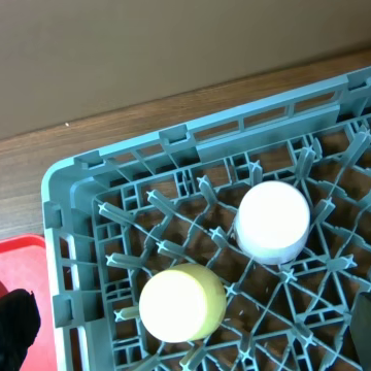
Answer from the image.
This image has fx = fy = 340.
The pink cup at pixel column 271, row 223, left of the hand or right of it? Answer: right
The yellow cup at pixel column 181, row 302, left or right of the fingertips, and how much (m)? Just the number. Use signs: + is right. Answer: -0.009
